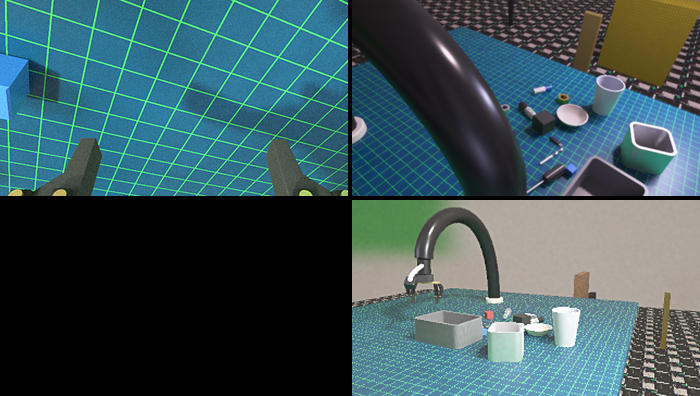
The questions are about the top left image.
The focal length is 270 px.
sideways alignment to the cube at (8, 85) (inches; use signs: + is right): -4.1
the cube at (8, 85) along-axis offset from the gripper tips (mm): 49
